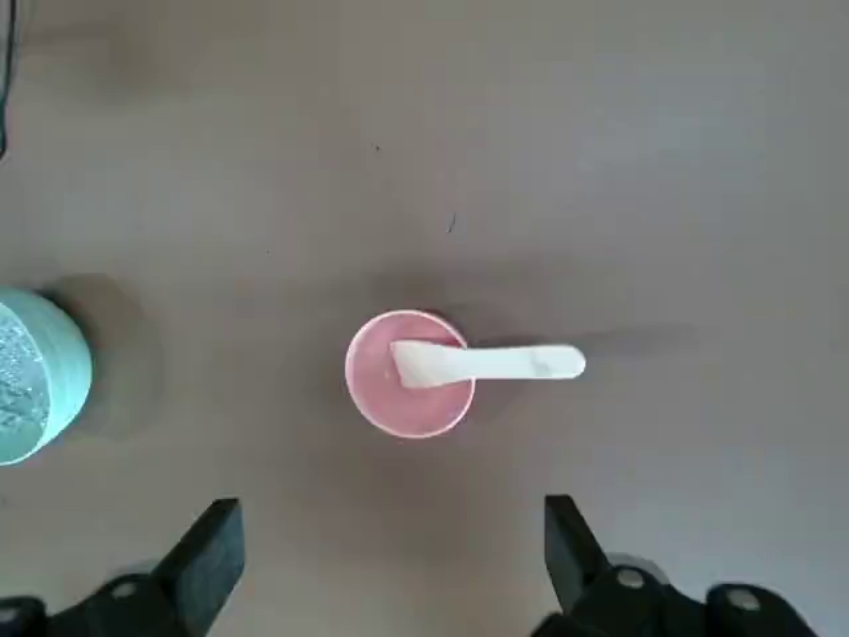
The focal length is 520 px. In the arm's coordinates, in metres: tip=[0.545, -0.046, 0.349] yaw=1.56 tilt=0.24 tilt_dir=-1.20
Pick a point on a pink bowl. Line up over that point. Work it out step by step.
Pink bowl: at (397, 409)
Where the gripper would land: (500, 305)
Gap right in the picture ≈ -0.092 m
Gap up in the picture ≈ -0.097 m
Picture right, in the arm's axes = (cos(yaw), sin(yaw)) = (cos(1.56), sin(1.56)) = (0.011, 1.000)
Picture up, in the arm's axes = (-sin(yaw), cos(yaw)) = (-1.000, 0.011)
Move = gap right · picture right + gap up · picture up = -0.092 · (0.011, 1.000) + (-0.097) · (-1.000, 0.011) = (0.096, -0.093) m
Goal = tip + move = (0.545, -0.046) + (0.096, -0.093) = (0.641, -0.139) m
Length of the move = √(0.096² + (-0.093)²) = 0.134 m
Already lined up (within 0.02 m)? 0.134 ≥ 0.02, so no
